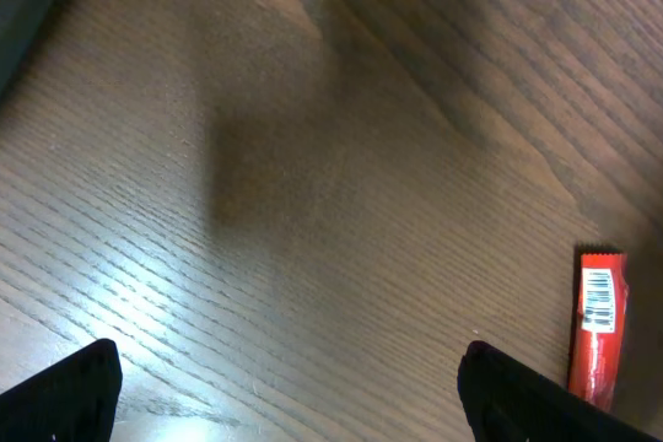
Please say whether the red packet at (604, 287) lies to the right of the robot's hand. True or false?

true

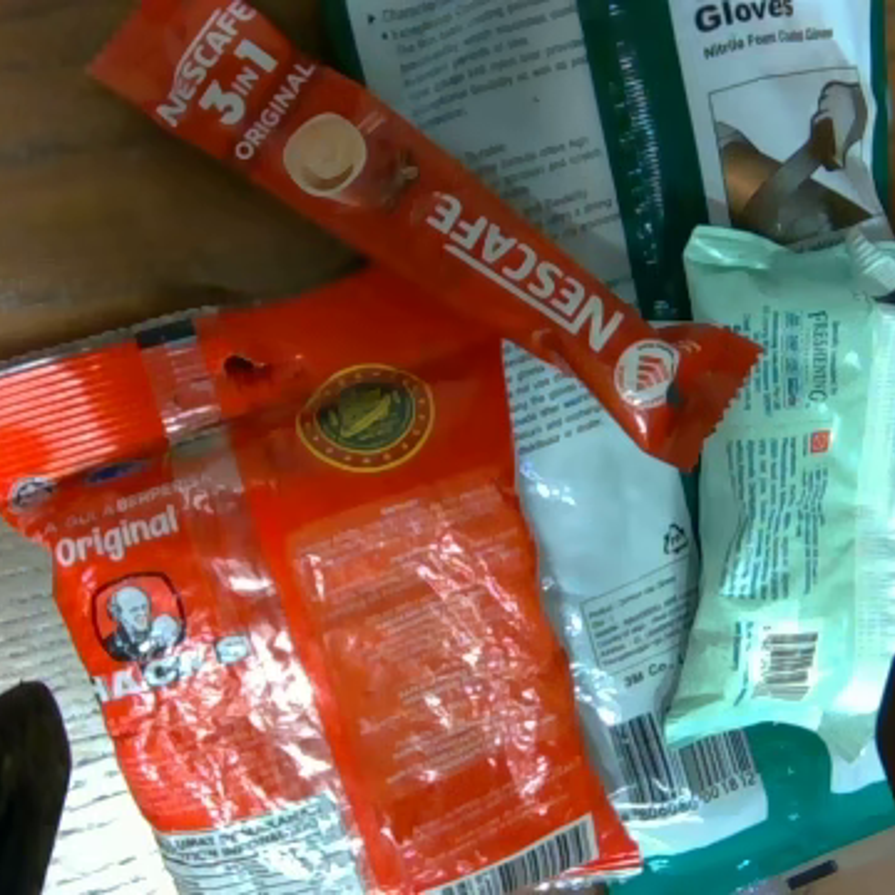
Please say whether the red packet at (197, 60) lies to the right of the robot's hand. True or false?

false

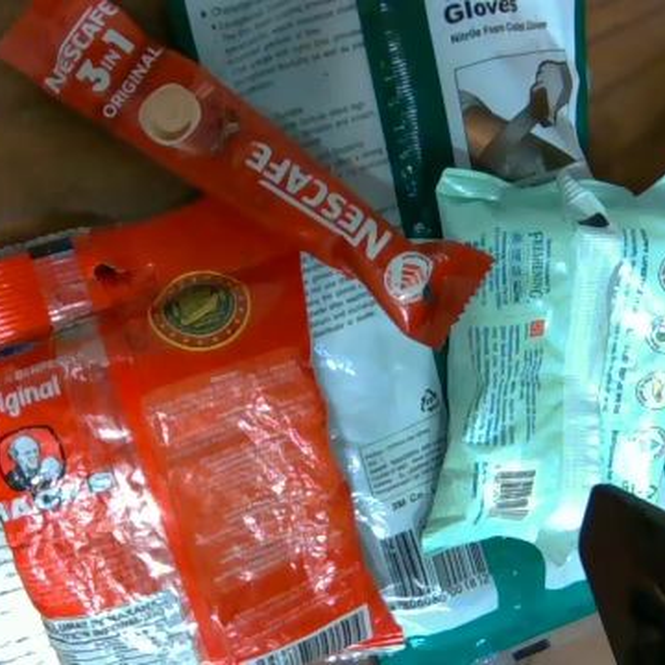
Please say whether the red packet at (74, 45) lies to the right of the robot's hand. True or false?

false

